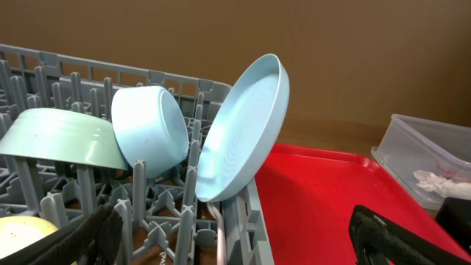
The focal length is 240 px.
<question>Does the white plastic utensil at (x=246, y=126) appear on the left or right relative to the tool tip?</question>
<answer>Right</answer>
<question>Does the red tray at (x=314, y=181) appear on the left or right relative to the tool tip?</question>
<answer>Right</answer>
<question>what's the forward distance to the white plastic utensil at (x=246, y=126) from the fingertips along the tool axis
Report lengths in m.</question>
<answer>Approx. 0.218m</answer>
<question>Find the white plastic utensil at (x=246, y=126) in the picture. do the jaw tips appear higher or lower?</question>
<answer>Lower</answer>
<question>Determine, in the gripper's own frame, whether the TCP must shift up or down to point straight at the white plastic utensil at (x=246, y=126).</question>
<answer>Down</answer>
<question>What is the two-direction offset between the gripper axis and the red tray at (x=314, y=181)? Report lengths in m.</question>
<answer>Right by 0.139m / down by 0.189m</answer>
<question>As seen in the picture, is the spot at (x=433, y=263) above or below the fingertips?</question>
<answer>Below</answer>
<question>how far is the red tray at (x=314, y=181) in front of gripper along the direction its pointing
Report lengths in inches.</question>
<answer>Approx. 10.6in</answer>
